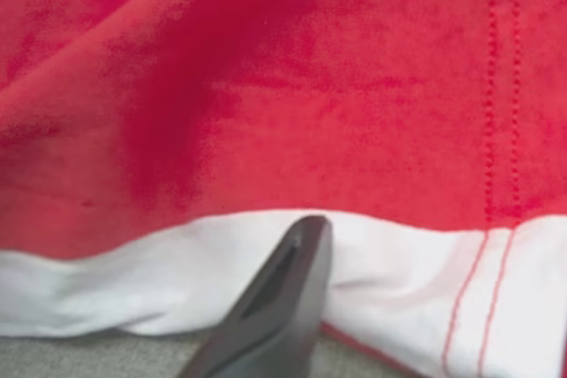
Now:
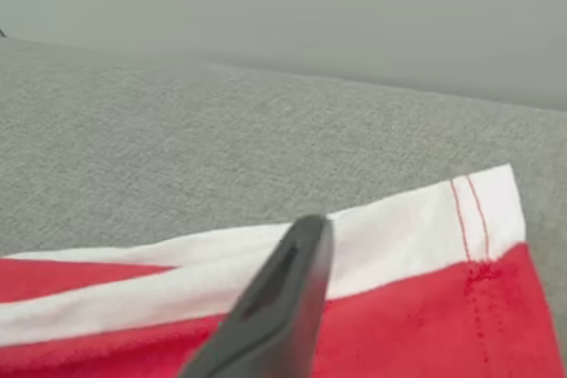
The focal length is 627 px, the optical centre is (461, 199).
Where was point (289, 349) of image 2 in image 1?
on the gripper
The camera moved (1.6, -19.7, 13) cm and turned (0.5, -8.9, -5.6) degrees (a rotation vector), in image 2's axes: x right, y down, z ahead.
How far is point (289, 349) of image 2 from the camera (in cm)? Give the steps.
Same point in image 1: it moves with the camera, so can't triangulate
Depth ~ 8.2 cm
